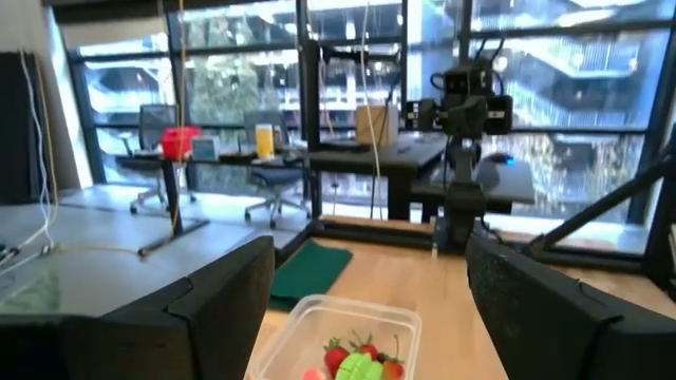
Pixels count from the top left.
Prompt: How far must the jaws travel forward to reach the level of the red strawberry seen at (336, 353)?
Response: That'd be 24.8 centimeters.

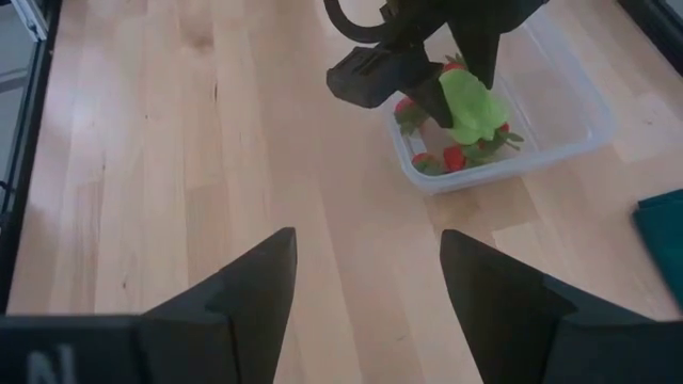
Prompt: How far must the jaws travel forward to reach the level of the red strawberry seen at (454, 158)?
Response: That'd be 21.4 centimeters.

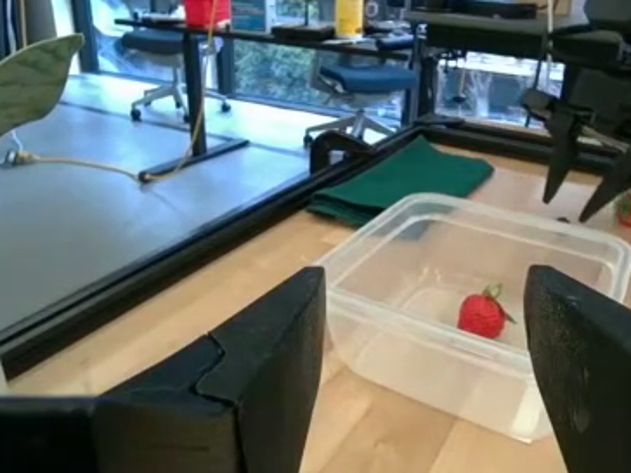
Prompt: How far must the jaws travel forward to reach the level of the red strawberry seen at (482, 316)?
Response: That'd be 23.2 centimeters.

